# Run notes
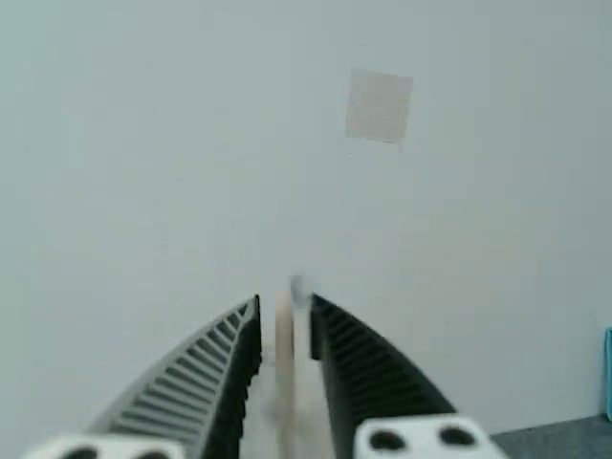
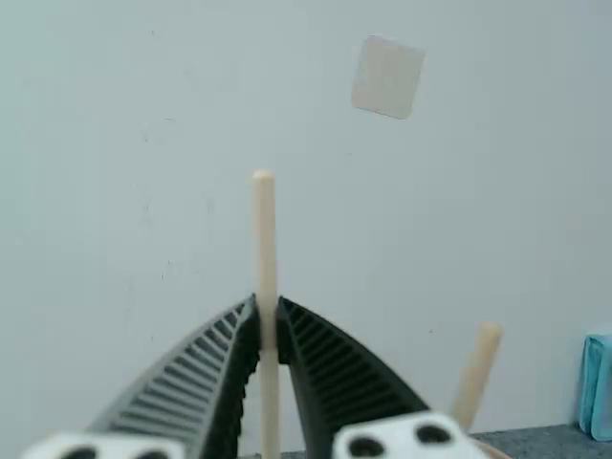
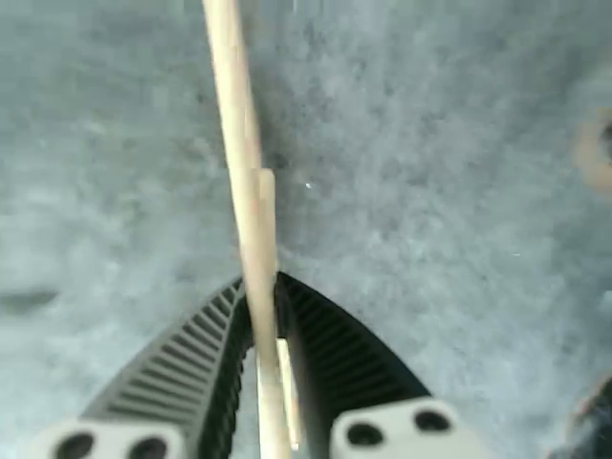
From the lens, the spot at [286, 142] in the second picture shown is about thirty-six centimetres away.
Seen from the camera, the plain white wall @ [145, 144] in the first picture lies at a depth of thirty-five centimetres.
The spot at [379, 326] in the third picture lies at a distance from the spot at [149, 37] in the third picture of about eleven centimetres.
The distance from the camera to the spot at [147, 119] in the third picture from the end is thirty-five centimetres.
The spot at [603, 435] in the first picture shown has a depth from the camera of forty-six centimetres.
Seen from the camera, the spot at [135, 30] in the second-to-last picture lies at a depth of thirty-two centimetres.
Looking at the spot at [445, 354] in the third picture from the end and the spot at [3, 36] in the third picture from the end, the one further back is the spot at [445, 354] in the third picture from the end.
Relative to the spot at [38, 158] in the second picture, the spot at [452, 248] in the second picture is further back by ten centimetres.
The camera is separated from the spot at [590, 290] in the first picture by forty-seven centimetres.
